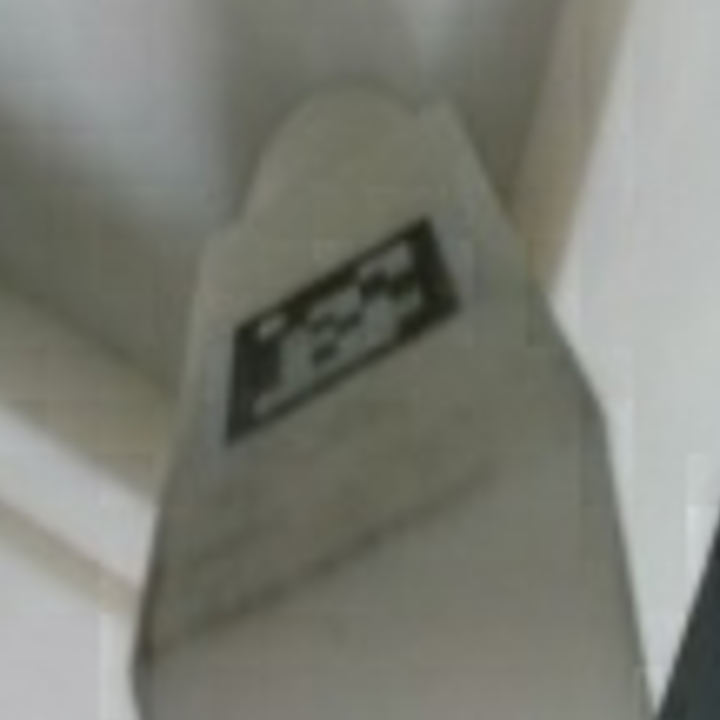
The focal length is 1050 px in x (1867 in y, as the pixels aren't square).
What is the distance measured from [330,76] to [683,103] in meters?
0.047

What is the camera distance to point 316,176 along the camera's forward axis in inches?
5.07

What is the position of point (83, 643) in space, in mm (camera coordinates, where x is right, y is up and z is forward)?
(-34, -20, 130)

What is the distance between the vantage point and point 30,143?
14.3 centimetres

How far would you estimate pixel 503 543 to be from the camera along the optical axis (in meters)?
0.064

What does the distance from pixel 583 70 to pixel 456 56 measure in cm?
2.0

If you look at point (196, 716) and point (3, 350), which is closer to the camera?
point (196, 716)

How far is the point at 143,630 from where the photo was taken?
0.217 feet

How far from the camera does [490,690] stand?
65 millimetres

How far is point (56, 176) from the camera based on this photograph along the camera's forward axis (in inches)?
5.68

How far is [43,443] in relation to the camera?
126 millimetres

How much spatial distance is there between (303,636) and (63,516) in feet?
0.234

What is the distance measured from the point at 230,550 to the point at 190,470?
13 millimetres

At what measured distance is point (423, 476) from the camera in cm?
6.6

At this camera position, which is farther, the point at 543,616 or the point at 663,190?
the point at 663,190

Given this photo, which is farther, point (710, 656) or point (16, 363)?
point (710, 656)

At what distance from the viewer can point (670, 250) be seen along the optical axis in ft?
0.417

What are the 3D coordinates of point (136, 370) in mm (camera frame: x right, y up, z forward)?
(-32, -1, 150)

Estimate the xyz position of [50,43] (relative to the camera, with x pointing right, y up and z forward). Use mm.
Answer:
(-42, 24, 141)

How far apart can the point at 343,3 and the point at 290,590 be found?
0.287ft

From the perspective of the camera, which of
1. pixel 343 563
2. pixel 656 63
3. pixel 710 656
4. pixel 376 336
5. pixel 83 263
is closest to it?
pixel 343 563

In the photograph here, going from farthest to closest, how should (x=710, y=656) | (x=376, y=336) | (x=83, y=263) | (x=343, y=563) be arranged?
(x=710, y=656)
(x=83, y=263)
(x=376, y=336)
(x=343, y=563)
